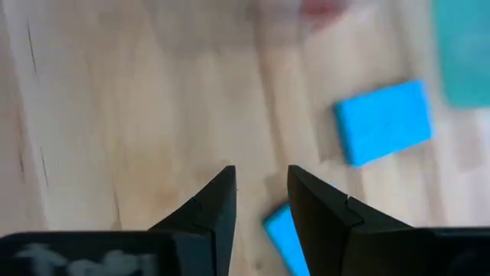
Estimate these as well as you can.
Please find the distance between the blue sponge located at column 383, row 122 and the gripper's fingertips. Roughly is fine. ~18 cm.
